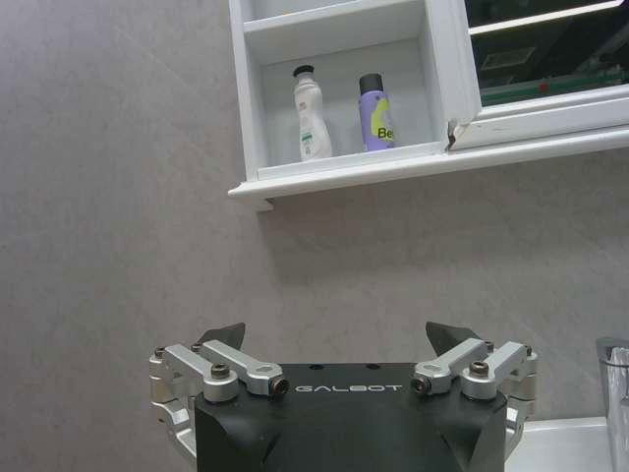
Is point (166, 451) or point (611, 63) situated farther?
point (166, 451)

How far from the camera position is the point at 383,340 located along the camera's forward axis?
58.9 cm

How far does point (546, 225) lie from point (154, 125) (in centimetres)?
64.9

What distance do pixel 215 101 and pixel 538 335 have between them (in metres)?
0.62

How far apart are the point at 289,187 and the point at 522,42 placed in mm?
380

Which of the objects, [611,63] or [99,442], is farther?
[99,442]

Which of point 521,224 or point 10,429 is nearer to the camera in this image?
point 521,224

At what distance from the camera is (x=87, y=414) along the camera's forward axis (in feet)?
2.12

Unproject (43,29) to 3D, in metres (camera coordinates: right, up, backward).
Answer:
(-0.497, 0.386, -0.694)

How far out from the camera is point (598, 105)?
1.506 ft

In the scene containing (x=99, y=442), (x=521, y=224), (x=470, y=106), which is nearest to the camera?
(x=470, y=106)

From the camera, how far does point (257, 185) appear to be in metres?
0.51

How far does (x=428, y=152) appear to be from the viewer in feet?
1.64

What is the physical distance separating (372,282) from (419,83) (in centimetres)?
31.9

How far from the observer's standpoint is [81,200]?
26.31 inches

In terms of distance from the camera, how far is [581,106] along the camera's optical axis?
1.514ft

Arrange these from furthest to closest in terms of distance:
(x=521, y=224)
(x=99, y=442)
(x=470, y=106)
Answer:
(x=99, y=442)
(x=521, y=224)
(x=470, y=106)

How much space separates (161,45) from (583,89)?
65.7 centimetres

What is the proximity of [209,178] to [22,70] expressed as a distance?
0.42 m

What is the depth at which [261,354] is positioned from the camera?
0.62 meters

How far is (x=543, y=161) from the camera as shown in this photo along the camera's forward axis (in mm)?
570

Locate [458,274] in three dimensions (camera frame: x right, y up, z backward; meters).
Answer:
(0.212, -0.050, -0.579)

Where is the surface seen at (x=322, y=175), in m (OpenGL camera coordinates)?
(0.007, 0.085, -0.499)
